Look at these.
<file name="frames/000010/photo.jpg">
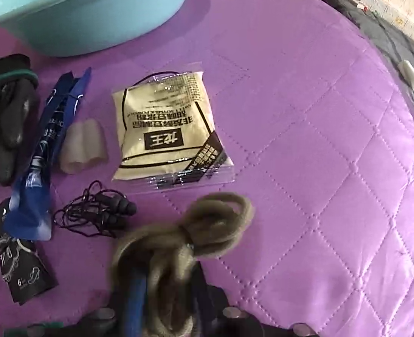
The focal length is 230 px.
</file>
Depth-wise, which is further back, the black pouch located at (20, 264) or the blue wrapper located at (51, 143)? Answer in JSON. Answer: {"result": "blue wrapper"}
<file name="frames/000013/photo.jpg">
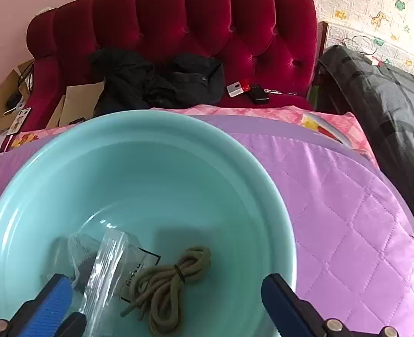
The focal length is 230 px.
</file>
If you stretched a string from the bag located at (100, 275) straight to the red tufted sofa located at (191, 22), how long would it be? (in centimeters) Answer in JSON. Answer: {"result_cm": 92.6}
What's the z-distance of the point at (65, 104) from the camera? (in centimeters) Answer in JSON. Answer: {"result_cm": 83.4}
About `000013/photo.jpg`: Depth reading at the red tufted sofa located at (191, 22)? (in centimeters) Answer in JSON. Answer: {"result_cm": 79.7}
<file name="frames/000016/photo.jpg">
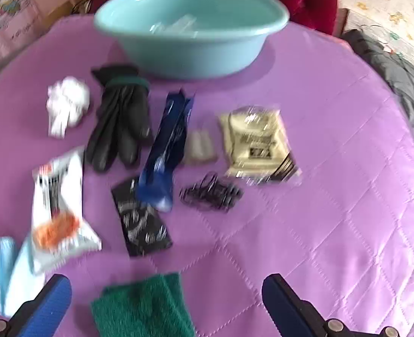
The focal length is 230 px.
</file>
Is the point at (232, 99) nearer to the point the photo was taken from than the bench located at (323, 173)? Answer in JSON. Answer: {"result": false}
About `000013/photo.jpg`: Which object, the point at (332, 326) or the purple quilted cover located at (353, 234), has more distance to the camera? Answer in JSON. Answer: {"result": "purple quilted cover located at (353, 234)"}
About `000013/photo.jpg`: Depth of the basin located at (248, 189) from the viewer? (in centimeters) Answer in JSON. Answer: {"result_cm": 17.7}
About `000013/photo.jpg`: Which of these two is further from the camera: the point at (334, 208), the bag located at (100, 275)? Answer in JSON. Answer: {"result": "point at (334, 208)"}
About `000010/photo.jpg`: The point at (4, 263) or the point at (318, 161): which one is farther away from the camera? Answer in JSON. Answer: {"result": "point at (318, 161)"}
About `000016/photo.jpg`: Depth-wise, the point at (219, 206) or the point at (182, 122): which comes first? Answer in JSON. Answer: {"result": "point at (219, 206)"}
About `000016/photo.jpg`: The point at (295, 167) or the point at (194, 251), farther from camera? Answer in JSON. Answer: {"result": "point at (295, 167)"}
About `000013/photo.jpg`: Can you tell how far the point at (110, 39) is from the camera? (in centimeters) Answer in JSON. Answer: {"result_cm": 79.5}
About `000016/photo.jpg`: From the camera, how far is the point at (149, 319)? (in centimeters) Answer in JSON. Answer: {"result_cm": 15.2}
